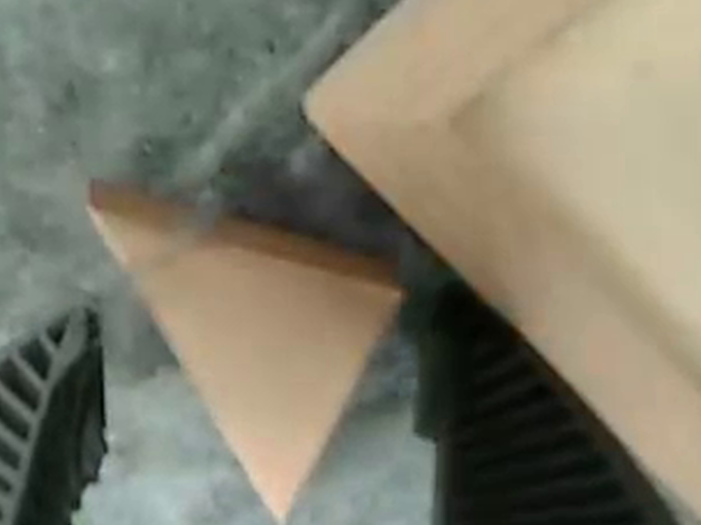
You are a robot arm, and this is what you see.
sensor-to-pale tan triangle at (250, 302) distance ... 117 millimeters
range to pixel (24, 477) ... 94 millimeters
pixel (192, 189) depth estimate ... 112 millimeters
